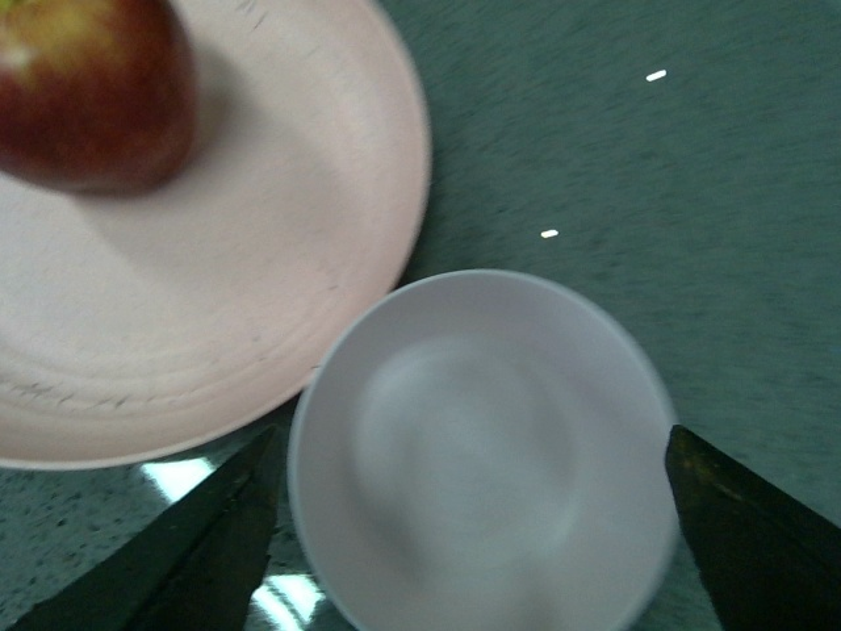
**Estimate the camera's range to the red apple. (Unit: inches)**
6.2 inches or so.

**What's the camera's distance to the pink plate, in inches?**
8.0 inches from the camera.

